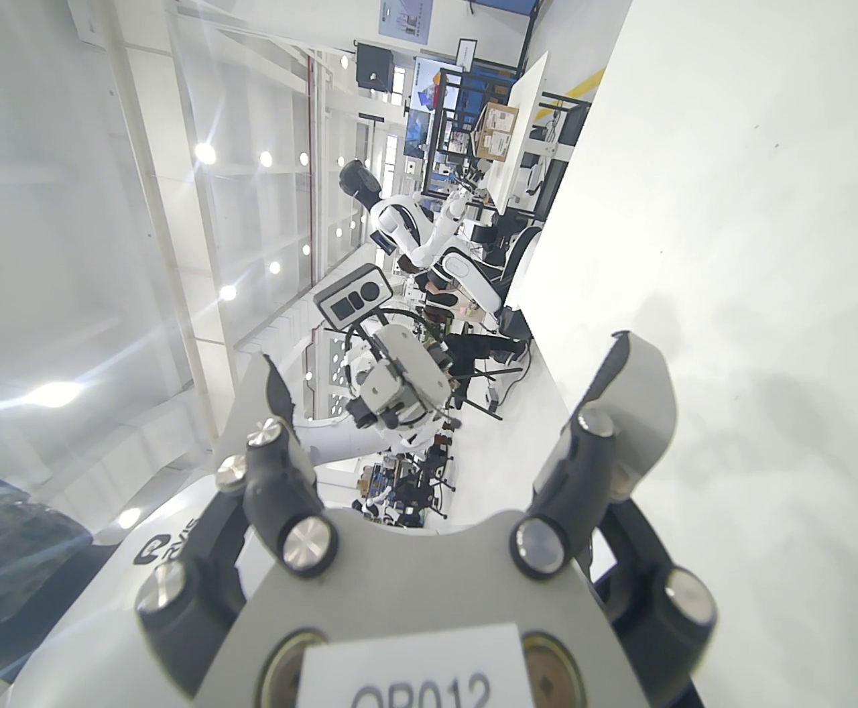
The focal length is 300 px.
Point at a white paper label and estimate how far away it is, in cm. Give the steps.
Location: (474, 667)
Opposite edges: (302, 666), (525, 666)
Size in pixels = 525 - 302 = 223 px
Real size ≈ 3.2 cm
Depth = focal length × real size / size in pixels = 300 × 3.2 / 223 = 4.3 cm
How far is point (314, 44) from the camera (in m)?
4.249
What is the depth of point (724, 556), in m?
0.168
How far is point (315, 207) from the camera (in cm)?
580.2
